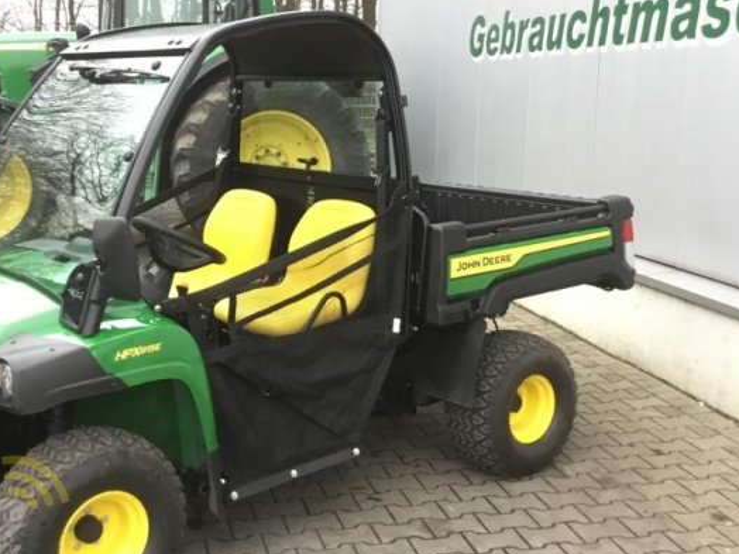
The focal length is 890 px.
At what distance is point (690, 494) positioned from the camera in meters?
4.00

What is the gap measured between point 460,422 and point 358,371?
26.6 inches

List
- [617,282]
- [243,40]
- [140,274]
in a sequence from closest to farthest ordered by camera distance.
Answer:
[140,274]
[243,40]
[617,282]

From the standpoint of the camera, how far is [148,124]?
2.85 meters

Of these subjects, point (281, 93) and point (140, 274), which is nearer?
point (140, 274)

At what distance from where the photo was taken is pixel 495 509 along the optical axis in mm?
3784

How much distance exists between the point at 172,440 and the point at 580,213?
2.16 meters

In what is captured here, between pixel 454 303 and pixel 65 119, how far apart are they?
1686mm

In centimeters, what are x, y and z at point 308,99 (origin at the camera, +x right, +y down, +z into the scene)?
(-27, -79, 389)

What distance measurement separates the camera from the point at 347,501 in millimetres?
3789

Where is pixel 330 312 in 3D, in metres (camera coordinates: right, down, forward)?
(-0.15, 0.14, 3.47)

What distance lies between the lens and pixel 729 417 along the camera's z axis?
15.9 feet

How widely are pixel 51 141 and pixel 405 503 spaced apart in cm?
205

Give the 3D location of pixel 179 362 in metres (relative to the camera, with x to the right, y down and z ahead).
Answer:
(-0.61, 0.28, 2.86)

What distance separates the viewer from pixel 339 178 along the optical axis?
150 inches

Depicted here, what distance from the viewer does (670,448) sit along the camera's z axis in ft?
14.6

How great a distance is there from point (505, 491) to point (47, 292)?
85.2 inches

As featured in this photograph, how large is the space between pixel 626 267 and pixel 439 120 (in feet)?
12.5

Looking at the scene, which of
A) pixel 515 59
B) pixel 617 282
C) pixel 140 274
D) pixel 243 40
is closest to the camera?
pixel 140 274

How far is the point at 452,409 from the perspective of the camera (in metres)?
4.00

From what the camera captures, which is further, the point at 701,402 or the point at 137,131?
the point at 701,402

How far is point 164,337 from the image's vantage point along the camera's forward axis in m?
2.82
